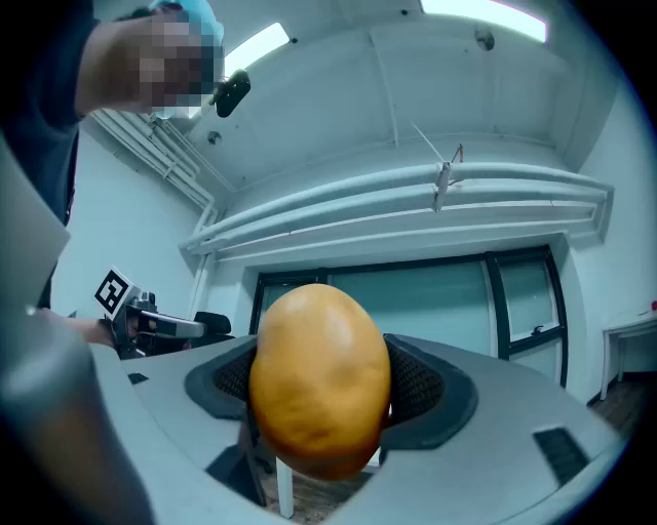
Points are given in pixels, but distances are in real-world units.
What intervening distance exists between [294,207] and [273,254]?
84.0 centimetres

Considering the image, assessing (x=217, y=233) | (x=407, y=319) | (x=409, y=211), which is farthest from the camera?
(x=217, y=233)

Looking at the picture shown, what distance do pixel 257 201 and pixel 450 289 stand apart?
273.8 centimetres

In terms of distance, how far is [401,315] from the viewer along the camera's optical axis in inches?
54.82

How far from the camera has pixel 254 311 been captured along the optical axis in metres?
1.969

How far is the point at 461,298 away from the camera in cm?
122.5

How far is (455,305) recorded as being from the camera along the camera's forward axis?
123.1 centimetres

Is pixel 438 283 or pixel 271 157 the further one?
pixel 271 157

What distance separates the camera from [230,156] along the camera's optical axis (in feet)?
6.190

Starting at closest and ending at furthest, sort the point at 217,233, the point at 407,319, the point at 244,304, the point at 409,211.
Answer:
the point at 409,211
the point at 407,319
the point at 217,233
the point at 244,304

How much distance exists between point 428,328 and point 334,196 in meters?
1.449

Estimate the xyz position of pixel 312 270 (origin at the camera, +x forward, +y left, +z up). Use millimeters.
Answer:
(1889, 188, -123)

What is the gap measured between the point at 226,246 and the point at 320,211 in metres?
1.415

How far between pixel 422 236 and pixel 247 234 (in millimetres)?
1765

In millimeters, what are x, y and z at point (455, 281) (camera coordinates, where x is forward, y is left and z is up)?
(1307, -1291, -216)

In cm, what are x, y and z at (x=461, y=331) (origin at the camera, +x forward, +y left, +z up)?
(111.7, -126.0, -67.7)

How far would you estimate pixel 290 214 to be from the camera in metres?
1.398

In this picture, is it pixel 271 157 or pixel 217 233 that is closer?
pixel 217 233

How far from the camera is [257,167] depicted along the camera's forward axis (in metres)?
2.132

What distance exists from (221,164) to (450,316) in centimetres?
366.0

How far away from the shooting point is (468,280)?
125.3 centimetres

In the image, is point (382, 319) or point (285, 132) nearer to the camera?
point (382, 319)

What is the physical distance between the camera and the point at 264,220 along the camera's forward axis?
1.561m
